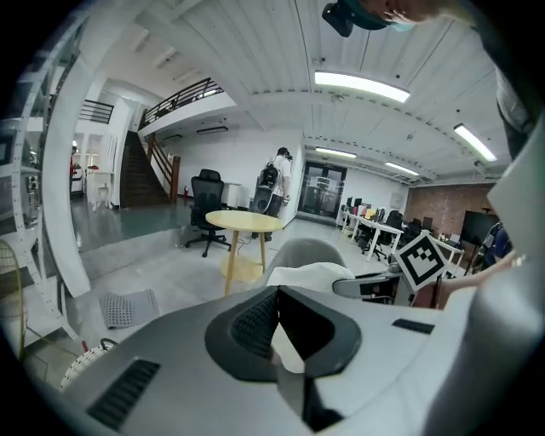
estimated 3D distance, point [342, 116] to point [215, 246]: 3.506 meters
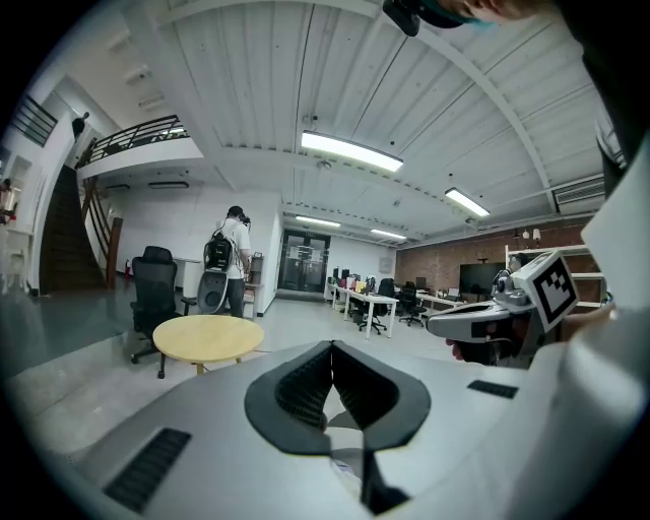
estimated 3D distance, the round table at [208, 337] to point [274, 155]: 2.463 meters
